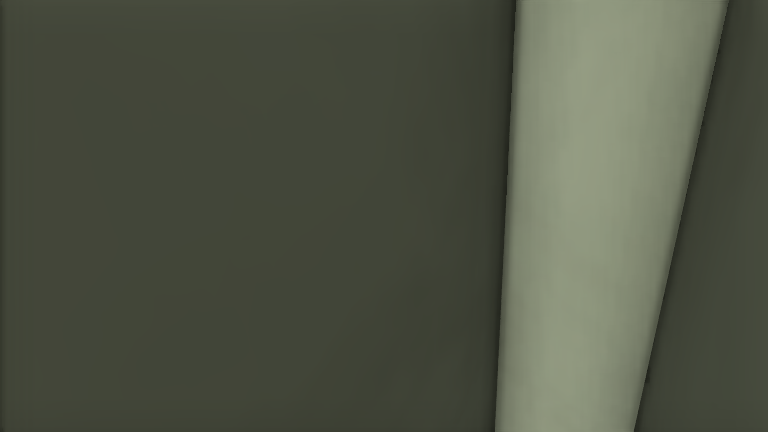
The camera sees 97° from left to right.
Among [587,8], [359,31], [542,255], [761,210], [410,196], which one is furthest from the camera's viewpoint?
[542,255]

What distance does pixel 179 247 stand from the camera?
73mm

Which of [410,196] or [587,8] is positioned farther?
[587,8]

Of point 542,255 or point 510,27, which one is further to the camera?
point 542,255

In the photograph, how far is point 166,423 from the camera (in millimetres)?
76

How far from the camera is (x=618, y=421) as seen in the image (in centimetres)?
25.7

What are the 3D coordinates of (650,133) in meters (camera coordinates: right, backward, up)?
(0.152, -0.196, 0.047)

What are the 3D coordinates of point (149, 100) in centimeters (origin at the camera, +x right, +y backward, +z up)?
(-4.4, -6.5, 2.2)

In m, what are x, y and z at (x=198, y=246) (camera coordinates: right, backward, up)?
(-0.041, -0.076, -0.007)

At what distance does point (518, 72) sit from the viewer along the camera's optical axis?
0.23 metres

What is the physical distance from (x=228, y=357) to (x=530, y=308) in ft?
0.80

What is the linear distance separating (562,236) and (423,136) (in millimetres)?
151

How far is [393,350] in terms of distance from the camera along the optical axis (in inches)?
5.98

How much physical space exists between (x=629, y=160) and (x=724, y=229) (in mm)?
114

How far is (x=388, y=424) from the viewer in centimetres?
15.8

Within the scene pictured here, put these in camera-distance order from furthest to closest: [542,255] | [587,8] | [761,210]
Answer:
[542,255]
[587,8]
[761,210]

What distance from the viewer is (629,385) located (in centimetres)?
24.4

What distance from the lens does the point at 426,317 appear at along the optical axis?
0.17 meters

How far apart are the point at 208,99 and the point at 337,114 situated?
0.04 m

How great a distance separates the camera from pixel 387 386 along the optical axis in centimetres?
15.2

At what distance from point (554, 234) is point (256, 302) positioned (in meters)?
0.22

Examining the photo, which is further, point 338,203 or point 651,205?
point 651,205

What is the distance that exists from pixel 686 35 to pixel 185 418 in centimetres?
26.2
